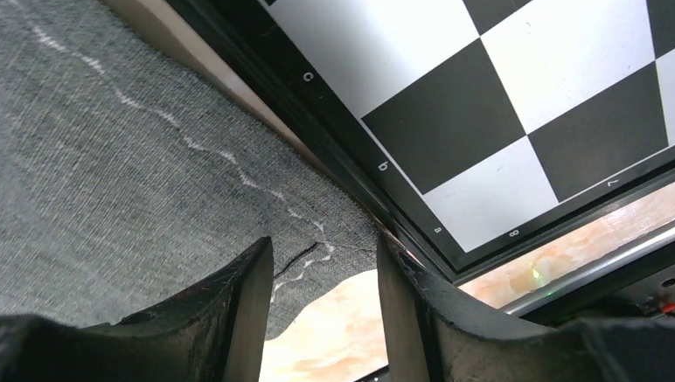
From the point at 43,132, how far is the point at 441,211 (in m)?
0.132

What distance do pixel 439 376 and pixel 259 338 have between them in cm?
6.7

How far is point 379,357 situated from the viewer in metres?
0.228

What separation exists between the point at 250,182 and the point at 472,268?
91 millimetres

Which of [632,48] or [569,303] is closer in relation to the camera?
[632,48]

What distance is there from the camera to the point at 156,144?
124 millimetres

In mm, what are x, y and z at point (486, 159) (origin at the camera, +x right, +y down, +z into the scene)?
(45, -10, 115)

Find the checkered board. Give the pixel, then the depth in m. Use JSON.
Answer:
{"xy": [506, 92], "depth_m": 0.102}

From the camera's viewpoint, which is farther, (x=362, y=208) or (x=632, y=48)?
(x=362, y=208)

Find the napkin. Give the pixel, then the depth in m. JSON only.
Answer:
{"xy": [95, 179], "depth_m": 0.130}

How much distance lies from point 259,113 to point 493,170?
0.250 feet

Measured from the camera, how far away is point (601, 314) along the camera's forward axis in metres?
0.192

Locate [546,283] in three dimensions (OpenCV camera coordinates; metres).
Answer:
(0.109, 0.048, 0.196)

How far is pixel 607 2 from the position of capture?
8.9 centimetres

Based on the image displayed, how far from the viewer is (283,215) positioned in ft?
0.488

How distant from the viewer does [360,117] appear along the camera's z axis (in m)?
0.103

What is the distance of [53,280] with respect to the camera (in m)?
0.160

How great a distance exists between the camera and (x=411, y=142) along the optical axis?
0.357 feet

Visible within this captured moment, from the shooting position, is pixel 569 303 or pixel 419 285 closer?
pixel 419 285
